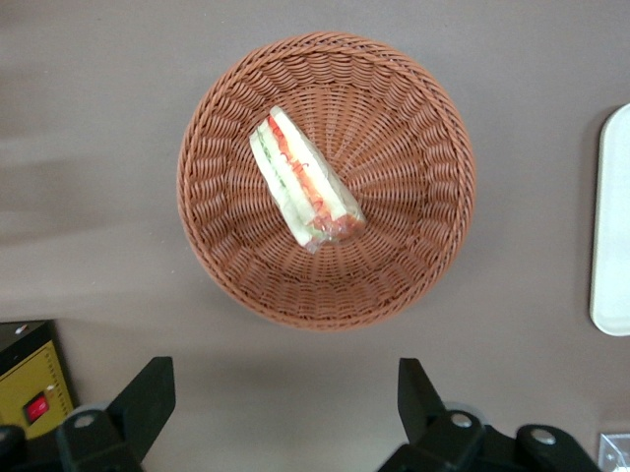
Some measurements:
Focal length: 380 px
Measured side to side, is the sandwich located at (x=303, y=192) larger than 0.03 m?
Yes.
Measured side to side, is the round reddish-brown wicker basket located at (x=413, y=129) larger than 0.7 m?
No.
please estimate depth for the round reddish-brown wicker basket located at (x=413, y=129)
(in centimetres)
Approx. 39.1 cm.
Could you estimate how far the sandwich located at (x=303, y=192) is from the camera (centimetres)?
Approx. 31.6 cm.
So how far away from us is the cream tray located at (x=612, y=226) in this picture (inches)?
Approx. 16.7 in.
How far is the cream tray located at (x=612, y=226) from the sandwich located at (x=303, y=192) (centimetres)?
Approx. 35.9 cm.
